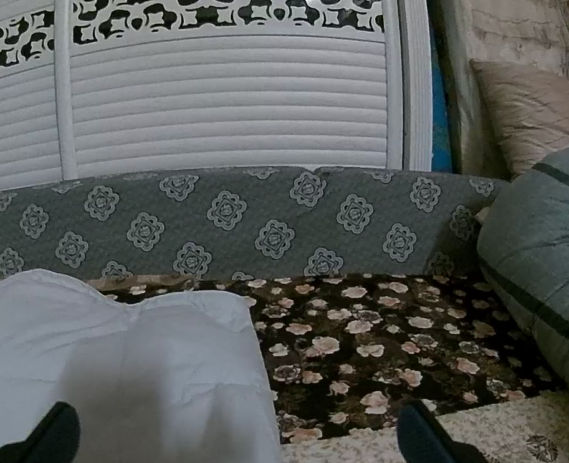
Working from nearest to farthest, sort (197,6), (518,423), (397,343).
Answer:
(518,423), (397,343), (197,6)

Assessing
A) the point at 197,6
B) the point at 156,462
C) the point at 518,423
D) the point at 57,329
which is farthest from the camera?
the point at 197,6

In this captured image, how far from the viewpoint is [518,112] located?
970 millimetres

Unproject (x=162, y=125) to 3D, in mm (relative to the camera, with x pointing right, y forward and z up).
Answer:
(-315, 963, 290)

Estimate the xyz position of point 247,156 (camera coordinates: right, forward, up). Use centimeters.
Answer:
(-9.6, 101.5, 20.1)

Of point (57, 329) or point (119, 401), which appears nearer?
point (119, 401)

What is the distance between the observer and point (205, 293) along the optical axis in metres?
0.448

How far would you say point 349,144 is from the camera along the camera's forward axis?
1.048m

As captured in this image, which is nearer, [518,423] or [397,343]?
[518,423]

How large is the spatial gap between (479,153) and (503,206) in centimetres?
67.7

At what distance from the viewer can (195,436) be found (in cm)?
26.7

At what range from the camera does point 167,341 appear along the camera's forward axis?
336mm

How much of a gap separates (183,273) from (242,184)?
0.220 m

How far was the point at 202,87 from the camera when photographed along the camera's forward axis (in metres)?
0.955

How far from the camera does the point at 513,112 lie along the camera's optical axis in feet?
3.222

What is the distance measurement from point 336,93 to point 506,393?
0.839 metres

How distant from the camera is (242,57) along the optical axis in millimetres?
948

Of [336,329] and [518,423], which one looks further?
[336,329]

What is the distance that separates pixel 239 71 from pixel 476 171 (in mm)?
833

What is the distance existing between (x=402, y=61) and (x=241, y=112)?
0.485 m

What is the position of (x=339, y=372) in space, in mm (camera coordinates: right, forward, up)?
(77, 481, -183)

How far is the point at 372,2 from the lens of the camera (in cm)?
94.4

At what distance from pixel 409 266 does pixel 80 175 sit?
2.889 ft
